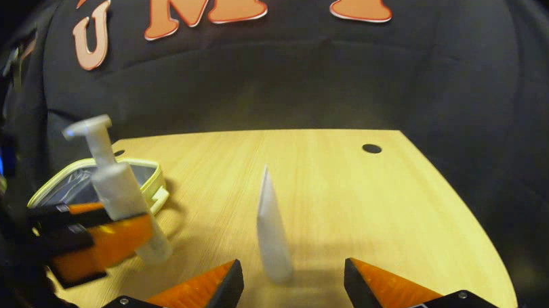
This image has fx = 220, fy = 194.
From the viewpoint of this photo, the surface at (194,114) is 67.5 cm away.
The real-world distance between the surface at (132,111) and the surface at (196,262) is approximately 68.4 cm.
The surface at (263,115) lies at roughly 66.6 cm from the camera.
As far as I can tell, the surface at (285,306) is 19.6 cm from the camera.
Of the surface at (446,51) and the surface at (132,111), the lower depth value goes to the surface at (446,51).
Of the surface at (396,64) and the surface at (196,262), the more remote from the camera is the surface at (396,64).
